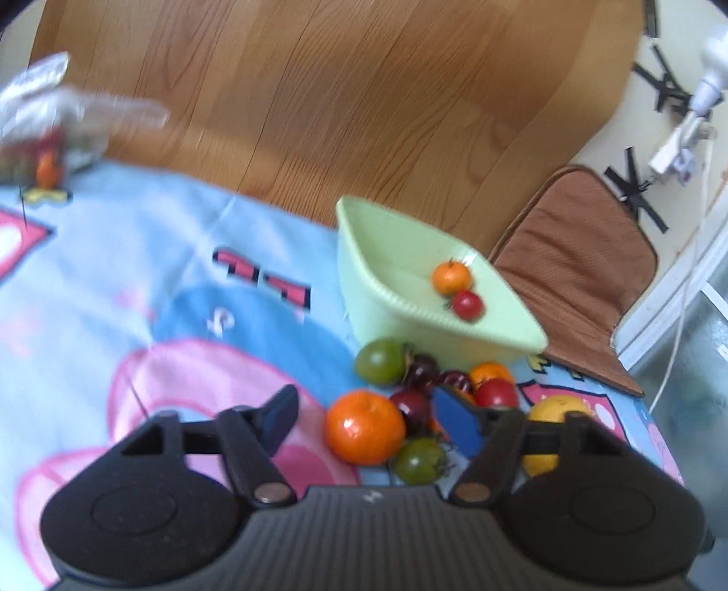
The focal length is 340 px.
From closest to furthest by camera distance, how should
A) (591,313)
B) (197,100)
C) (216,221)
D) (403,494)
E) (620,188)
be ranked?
(403,494), (216,221), (197,100), (620,188), (591,313)

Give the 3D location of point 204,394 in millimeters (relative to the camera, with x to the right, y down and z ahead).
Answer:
(-80, 39, 144)

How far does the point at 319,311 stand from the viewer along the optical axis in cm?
23.5

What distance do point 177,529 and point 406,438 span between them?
14.3 centimetres

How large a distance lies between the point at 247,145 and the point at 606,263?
554mm

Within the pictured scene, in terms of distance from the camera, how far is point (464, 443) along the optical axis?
10.8 centimetres

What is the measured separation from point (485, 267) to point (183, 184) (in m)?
0.320

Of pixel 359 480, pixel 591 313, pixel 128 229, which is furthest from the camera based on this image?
pixel 591 313

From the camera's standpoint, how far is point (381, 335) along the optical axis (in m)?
0.211

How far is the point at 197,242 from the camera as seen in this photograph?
22.5cm

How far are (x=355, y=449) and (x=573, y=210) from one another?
1.422 ft

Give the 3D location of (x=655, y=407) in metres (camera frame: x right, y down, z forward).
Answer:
(0.588, 0.196, 0.502)

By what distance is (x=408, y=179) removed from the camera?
38.3cm

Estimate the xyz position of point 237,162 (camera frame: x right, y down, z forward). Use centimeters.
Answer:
(-15.1, -16.8, 33.1)

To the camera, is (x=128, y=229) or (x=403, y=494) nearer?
(x=403, y=494)

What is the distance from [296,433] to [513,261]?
396 mm

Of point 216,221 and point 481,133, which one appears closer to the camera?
point 216,221

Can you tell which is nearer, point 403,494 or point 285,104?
point 403,494

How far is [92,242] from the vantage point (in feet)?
0.549

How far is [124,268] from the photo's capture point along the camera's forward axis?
0.170 m

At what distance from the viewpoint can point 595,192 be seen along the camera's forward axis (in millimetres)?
384

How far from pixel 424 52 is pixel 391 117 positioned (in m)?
0.084

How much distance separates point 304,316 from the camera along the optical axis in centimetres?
22.3
